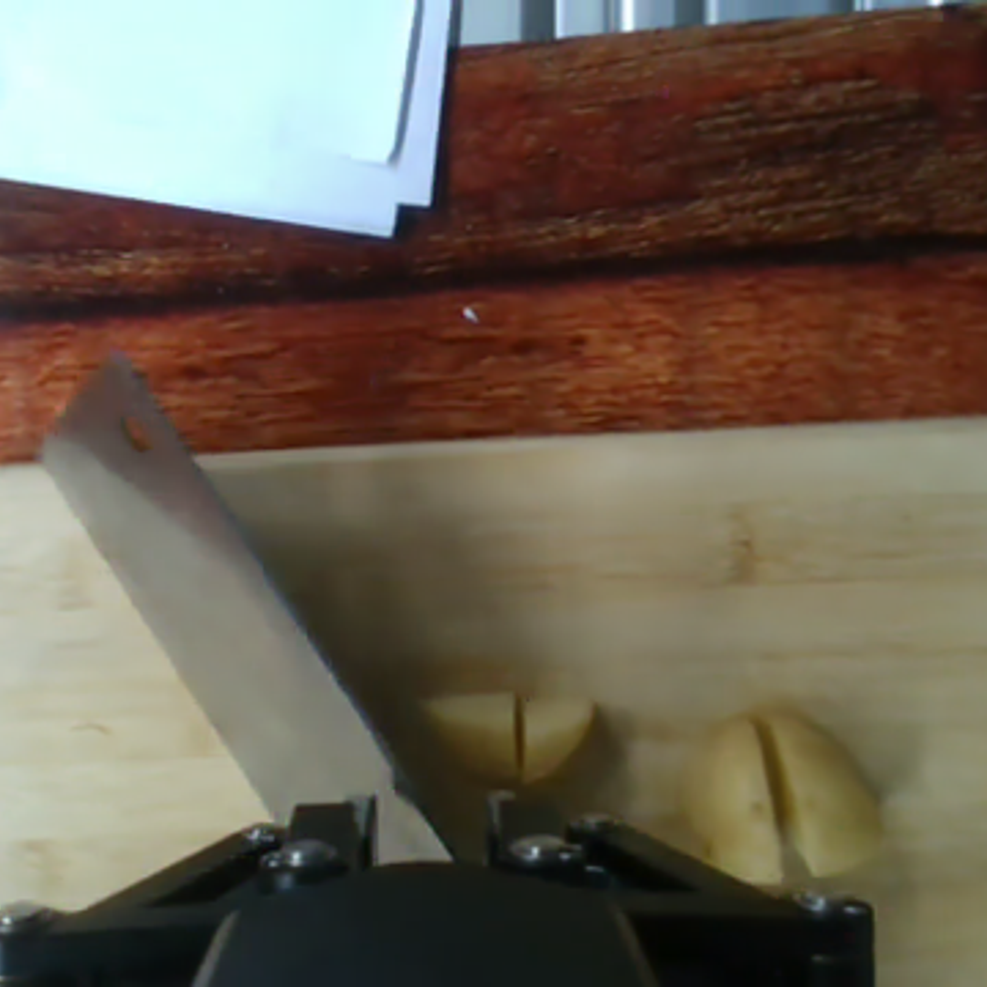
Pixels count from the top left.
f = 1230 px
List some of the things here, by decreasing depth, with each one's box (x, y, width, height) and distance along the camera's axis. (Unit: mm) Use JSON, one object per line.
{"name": "cut potato piece", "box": [521, 696, 74, 88], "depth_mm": 316}
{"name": "cut potato piece", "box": [425, 691, 96, 93], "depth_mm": 314}
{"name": "cut potato piece", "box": [683, 716, 101, 170], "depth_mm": 297}
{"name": "cut potato piece", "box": [759, 710, 124, 167], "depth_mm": 295}

